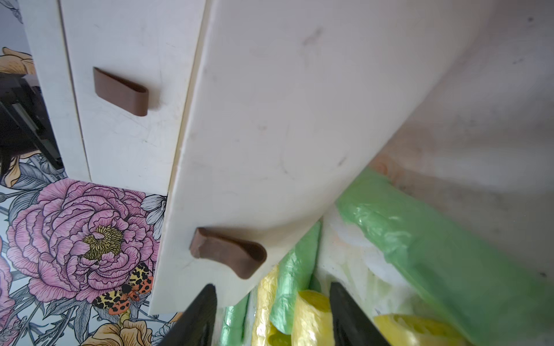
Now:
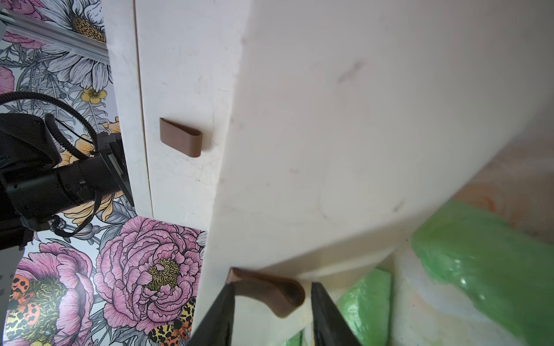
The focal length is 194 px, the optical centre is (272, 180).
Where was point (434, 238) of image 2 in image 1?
[347, 193]
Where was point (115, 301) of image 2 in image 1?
[43, 275]
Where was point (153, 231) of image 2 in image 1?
[84, 197]
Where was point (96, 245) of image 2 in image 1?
[4, 216]
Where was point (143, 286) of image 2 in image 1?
[79, 256]
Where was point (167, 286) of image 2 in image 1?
[110, 254]
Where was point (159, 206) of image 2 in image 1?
[98, 168]
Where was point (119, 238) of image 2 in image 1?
[37, 206]
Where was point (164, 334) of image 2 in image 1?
[112, 299]
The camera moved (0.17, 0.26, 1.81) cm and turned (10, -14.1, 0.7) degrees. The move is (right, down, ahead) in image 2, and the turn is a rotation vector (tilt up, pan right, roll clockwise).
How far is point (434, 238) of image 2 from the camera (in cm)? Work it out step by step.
Match in image 1: (347, 193)
Lens distortion: small
With the camera's turn undone = (347, 193) rotated by (-10, 14.1, -0.7) degrees = (413, 231)
Disparity in x = 413 - 434 = -21 px
Pixels from centre = 413 - 272 = 141 px
Depth = (focal length * move right - pixels from centre * move ahead) / disparity = (194 * 0.17 - 141 * 1.81) / (-21) = (32.98 - 255.21) / (-21) = -222.23 / (-21) = 10.6 cm
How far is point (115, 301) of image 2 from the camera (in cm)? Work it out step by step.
Match in image 1: (43, 275)
Lens distortion: small, but non-square pixels can throw off triangulation
Estimated depth ≈ 56.1 cm
